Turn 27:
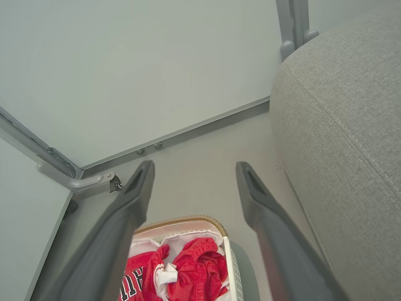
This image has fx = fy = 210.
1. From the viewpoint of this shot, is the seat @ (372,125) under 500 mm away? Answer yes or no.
Yes
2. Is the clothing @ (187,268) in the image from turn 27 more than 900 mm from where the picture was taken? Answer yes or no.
No
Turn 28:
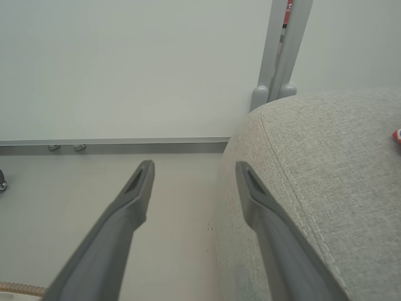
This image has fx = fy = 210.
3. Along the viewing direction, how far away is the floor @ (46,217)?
About 478 mm
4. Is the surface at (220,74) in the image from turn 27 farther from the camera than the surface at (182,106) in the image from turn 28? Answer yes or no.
Yes
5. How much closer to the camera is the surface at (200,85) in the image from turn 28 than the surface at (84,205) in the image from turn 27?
342 mm
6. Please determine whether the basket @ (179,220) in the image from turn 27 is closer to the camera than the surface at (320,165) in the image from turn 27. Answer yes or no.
No
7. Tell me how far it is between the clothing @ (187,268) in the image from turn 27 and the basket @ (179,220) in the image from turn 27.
About 92 mm
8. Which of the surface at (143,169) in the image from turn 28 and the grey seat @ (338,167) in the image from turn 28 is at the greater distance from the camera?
The grey seat @ (338,167) in the image from turn 28
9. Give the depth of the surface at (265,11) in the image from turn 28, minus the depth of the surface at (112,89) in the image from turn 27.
-242 mm
